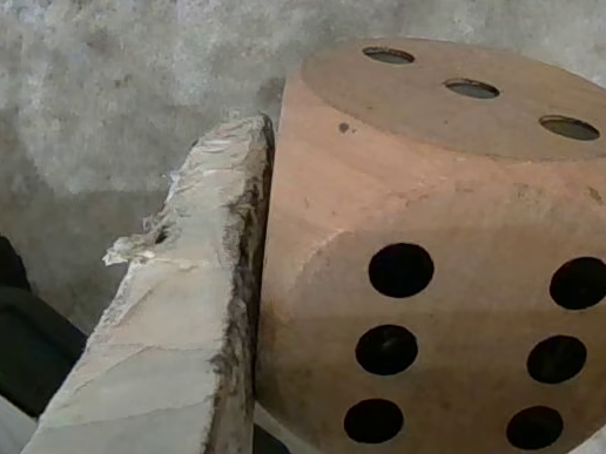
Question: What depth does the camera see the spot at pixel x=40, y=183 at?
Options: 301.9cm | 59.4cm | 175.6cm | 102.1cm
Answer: 59.4cm

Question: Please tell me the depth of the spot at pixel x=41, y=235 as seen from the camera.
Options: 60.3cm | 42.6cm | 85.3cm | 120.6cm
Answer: 60.3cm

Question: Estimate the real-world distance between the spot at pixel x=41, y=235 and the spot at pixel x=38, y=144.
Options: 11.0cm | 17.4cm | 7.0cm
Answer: 7.0cm

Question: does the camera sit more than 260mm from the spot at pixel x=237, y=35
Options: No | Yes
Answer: Yes

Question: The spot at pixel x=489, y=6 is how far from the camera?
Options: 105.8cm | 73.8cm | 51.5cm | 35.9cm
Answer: 51.5cm

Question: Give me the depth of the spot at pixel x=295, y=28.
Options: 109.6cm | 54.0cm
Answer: 54.0cm

